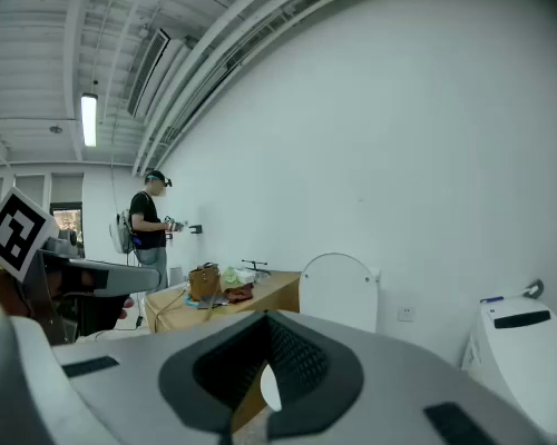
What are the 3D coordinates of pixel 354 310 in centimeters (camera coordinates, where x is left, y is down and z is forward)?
(-32.3, 36.7, 63.0)

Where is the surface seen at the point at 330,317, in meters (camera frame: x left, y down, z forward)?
(-0.239, 0.428, 0.691)

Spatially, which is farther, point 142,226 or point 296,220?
point 142,226

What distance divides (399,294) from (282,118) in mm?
1289

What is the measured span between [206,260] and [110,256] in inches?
95.78

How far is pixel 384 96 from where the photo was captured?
690mm

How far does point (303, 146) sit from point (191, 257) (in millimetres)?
1959

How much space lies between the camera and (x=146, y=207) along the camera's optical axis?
54.51 inches

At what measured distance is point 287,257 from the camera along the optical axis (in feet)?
3.684

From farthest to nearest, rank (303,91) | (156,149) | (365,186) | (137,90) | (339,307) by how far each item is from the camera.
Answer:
(156,149) → (137,90) → (303,91) → (365,186) → (339,307)

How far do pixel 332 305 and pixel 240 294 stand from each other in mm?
433

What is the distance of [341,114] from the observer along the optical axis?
845mm

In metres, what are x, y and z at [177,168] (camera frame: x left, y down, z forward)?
(1.542, -0.845, 2.277)

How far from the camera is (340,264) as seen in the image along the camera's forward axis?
0.691 metres

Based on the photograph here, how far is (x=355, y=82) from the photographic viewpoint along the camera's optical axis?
768 mm

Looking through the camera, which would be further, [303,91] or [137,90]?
[137,90]

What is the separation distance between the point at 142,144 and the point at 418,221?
3380 millimetres

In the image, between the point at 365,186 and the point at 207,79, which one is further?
the point at 207,79

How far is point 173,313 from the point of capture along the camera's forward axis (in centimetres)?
61.0

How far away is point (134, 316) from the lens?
2.039m

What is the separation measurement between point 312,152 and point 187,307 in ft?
3.527

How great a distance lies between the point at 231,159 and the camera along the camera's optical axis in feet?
4.766

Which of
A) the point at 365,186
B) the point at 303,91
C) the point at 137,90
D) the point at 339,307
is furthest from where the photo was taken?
the point at 137,90
